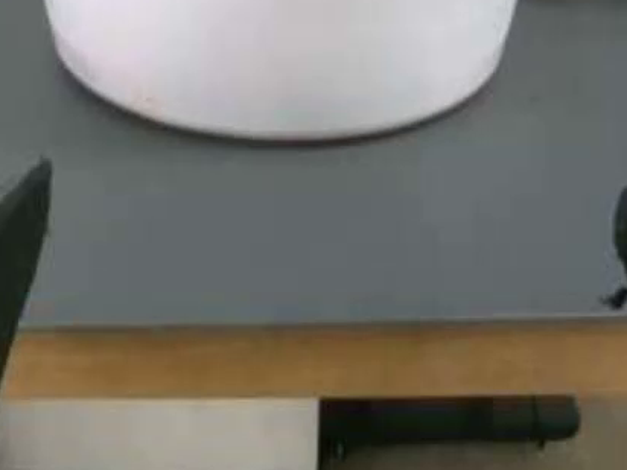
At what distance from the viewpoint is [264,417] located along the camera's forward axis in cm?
109.5

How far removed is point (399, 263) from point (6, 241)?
0.123m

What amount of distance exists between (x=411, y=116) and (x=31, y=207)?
17.1cm

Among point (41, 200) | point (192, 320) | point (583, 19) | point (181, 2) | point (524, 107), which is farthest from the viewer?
point (583, 19)

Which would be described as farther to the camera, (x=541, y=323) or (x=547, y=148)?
(x=547, y=148)

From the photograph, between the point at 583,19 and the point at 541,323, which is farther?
the point at 583,19

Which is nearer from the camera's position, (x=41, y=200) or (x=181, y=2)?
(x=41, y=200)

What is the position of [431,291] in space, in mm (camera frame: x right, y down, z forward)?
(32, 11, 202)

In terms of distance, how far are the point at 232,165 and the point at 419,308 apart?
7.9 cm

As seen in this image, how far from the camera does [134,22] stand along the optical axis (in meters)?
0.239

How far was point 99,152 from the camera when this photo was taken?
247 mm

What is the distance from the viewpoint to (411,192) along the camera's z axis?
0.777 feet

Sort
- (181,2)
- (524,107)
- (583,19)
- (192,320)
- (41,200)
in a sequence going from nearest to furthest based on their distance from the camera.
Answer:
(41,200), (192,320), (181,2), (524,107), (583,19)

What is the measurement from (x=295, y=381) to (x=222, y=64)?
8.4cm

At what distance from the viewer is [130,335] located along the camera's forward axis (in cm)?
18.9

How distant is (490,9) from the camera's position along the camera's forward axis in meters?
0.263

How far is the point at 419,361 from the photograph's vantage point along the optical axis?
0.202 meters

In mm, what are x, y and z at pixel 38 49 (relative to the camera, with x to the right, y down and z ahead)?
(-119, -60, 310)

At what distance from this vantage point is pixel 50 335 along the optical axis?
0.187 m

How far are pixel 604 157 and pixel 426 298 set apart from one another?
9.6 cm

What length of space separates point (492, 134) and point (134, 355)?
0.464ft

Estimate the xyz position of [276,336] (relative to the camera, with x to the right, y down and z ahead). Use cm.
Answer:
(-1.0, 2.0, 19.3)

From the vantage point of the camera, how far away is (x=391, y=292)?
0.659ft
